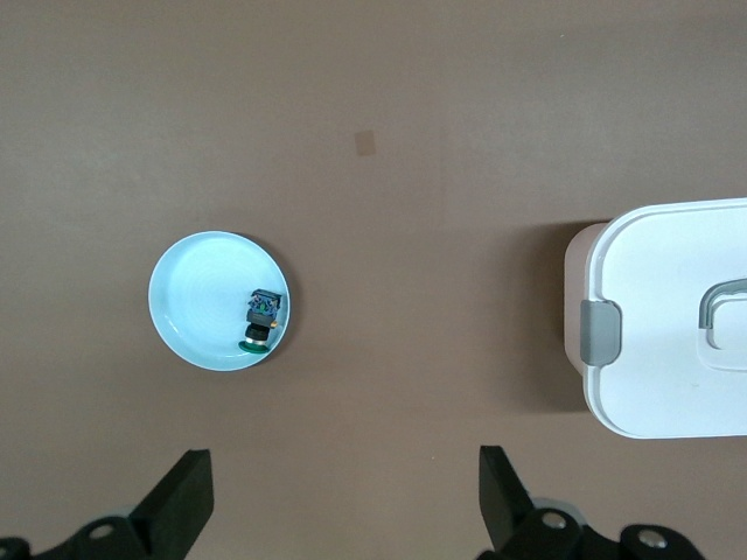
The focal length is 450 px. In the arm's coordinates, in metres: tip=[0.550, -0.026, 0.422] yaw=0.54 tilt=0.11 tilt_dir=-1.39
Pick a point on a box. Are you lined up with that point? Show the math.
Box: at (671, 326)
Spot straight below the gripper: (381, 271)
Offset right in the picture ≈ 0.285 m
Offset up in the picture ≈ -0.033 m
Picture right, in the arm's axes = (cos(yaw), sin(yaw)) = (cos(0.54), sin(0.54)) = (0.858, 0.514)
Picture up, in the arm's axes = (-sin(yaw), cos(yaw)) = (-0.514, 0.858)
Move = offset right × picture right + offset up × picture up = 0.285 × (0.858, 0.514) + (-0.033) × (-0.514, 0.858) = (0.261, 0.118) m
New position = tip + move = (0.550, -0.026) + (0.261, 0.118) = (0.811, 0.092) m
Distance to move = √(0.261² + 0.118²) = 0.286 m
Lined up (within 0.02 m)? 0.286 ≥ 0.02, so no
